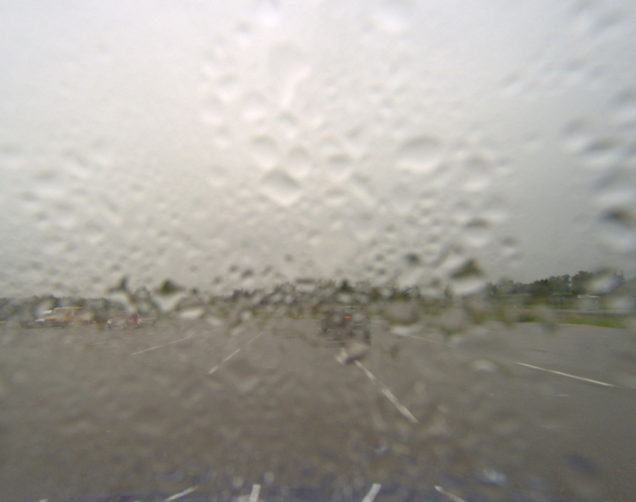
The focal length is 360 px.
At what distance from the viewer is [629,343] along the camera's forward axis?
12500mm

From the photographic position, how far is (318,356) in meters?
10.8

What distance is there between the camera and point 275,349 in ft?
41.9

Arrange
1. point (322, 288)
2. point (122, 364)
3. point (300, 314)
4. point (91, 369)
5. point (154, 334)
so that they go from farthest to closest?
point (322, 288), point (300, 314), point (154, 334), point (122, 364), point (91, 369)

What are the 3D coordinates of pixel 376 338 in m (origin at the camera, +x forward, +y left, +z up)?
(17.75, -2.70, -4.31)

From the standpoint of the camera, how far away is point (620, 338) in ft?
46.9

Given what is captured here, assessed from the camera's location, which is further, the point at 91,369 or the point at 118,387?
the point at 91,369

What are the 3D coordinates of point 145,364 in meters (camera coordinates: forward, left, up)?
(9.39, 5.10, -3.27)

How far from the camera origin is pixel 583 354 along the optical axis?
1073cm

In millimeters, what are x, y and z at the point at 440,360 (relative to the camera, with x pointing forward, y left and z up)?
(9977, -3223, -2995)

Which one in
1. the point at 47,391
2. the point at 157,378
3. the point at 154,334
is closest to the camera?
the point at 47,391

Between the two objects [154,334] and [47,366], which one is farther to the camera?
[154,334]

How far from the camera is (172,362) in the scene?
31.9 feet

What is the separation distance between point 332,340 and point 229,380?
8661 mm

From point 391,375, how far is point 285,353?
14.7ft

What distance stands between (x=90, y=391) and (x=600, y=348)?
1399cm

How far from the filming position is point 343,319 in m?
18.1

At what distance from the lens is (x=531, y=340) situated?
1406 centimetres

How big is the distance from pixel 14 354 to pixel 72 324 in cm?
2647

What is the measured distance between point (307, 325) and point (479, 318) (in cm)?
1202

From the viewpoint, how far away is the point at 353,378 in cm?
762

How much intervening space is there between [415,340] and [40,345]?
56.6 ft

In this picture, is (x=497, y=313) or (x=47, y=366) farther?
(x=497, y=313)
